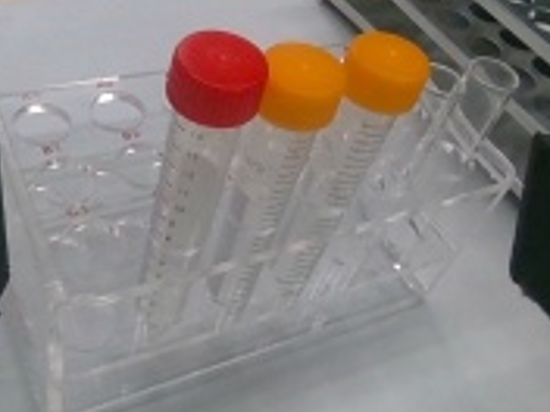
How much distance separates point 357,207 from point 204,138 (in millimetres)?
70

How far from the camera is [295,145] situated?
6.37 inches

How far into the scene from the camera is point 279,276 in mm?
214

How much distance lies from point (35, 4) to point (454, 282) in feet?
0.815

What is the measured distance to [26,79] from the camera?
303 millimetres

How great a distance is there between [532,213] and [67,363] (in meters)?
0.141

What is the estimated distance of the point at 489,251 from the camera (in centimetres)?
30.7

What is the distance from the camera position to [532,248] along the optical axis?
105 mm

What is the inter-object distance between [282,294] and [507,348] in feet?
0.334

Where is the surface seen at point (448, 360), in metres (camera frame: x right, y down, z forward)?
(0.063, 0.057, 0.264)

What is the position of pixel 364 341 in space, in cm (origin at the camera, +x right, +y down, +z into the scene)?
(3.2, 5.0, 25.9)

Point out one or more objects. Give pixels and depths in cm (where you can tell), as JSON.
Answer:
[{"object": "clear plastic rack", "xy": [210, 310]}, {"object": "red-capped tube", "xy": [201, 170], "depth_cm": 15.7}]

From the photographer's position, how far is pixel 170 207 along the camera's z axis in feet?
0.548

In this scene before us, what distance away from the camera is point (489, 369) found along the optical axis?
0.872ft

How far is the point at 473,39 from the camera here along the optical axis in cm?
32.6

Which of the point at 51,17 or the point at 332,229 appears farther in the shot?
the point at 51,17
